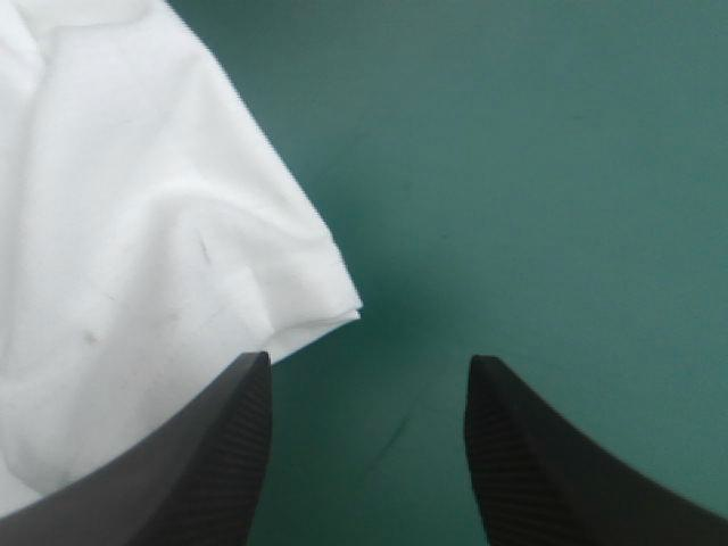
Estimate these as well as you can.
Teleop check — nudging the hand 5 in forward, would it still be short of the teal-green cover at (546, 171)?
No.
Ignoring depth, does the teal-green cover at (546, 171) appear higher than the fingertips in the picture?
Yes.
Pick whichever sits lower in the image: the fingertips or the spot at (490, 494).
The spot at (490, 494).
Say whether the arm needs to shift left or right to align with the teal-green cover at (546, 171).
right
